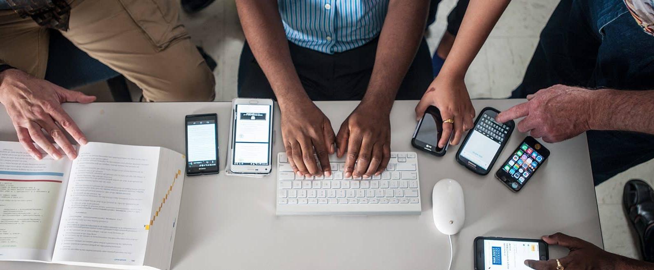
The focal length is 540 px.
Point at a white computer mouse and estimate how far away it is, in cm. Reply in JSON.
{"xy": [448, 206], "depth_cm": 102.4}
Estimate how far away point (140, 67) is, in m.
1.416
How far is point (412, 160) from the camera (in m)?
1.087
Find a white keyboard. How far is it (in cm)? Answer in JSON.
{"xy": [351, 190], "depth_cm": 106.1}
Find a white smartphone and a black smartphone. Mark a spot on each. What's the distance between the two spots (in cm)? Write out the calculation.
White smartphone: at (252, 136), depth ~ 109.5 cm
Black smartphone: at (484, 142), depth ~ 110.0 cm
Gap across the image ~ 47.4 cm
Depth gap = 110.0 - 109.5 = 0.5 cm
Straight-line distance = sqrt(gap across the image**2 + depth gap**2) = sqrt(47.4**2 + 0.5**2) = 47.4 cm
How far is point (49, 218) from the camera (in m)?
0.999
